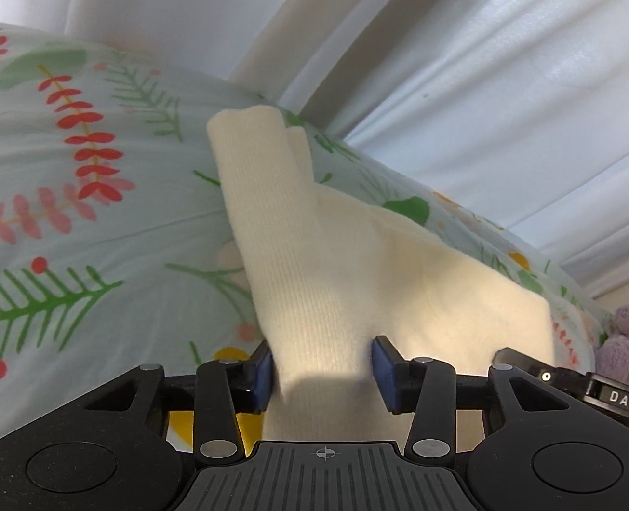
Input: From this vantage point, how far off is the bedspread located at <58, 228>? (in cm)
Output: It's roughly 17.1cm from the lens.
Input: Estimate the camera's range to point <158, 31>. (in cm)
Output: About 26.3cm from the camera.
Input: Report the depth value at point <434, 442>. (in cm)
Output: 6.2cm, roughly.
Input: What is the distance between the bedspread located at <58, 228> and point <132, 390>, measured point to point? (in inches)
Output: About 5.6in apart.
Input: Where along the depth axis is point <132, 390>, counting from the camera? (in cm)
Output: Looks like 8.4cm.
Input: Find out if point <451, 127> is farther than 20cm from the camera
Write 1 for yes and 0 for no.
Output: 1
